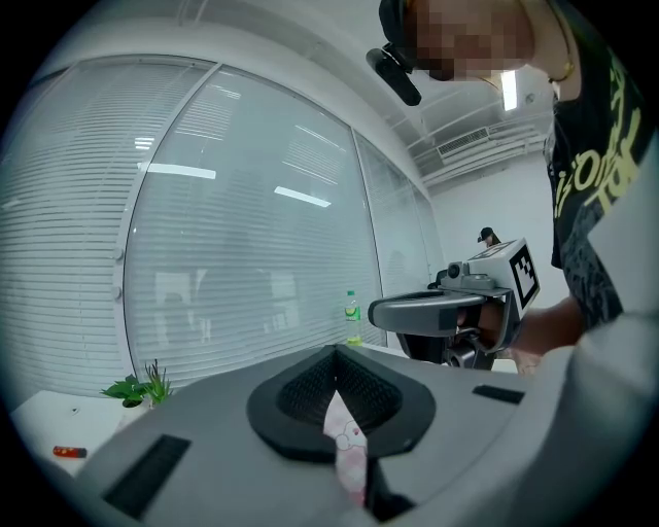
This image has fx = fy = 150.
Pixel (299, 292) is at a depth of 0.577 m.
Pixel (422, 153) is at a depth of 2.320 m.
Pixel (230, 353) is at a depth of 0.379 m.
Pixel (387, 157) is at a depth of 1.471 m.
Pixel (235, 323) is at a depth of 0.411 m.
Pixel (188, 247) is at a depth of 0.352 m.
